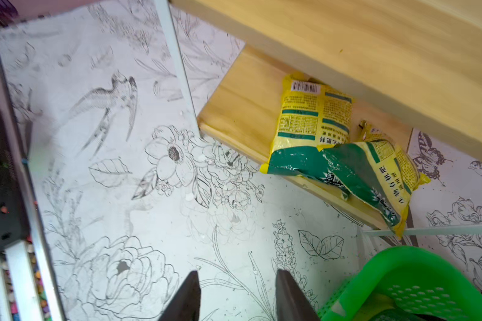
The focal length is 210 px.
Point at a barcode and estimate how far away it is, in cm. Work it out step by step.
Location: (305, 86)
Edges: (291, 85), (320, 89)
Span in the image = √((320 - 291)² + (89 - 85)²) = 29 px
True span ≈ 3.9 cm
Distance from the camera = focal length · true span / span in the image = 210 · 3.9 / 29 = 28.2 cm
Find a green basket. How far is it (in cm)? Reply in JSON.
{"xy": [405, 273], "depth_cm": 22.3}
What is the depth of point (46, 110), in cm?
31.9
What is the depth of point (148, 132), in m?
0.321
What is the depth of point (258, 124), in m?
0.300
